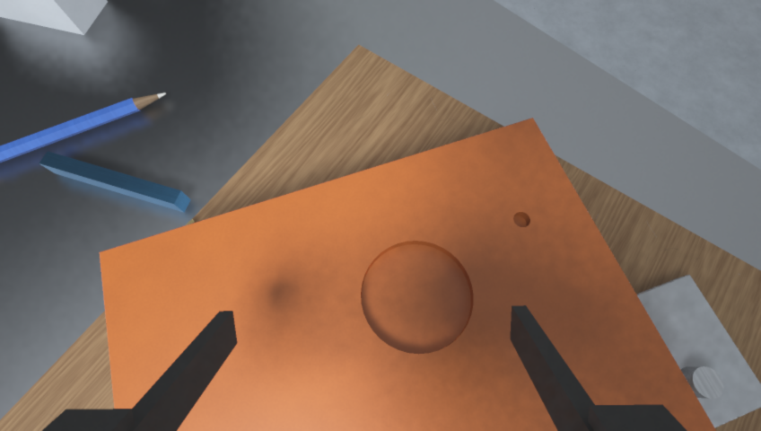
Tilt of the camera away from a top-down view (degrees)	22°
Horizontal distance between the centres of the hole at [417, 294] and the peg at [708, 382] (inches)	6.3 in
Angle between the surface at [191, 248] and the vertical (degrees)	90°
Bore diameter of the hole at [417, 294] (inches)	1.9 in
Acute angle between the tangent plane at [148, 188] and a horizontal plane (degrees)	0°
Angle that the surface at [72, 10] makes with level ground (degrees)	90°
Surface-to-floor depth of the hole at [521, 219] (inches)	0.2 in
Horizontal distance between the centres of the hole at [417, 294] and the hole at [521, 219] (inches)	2.4 in
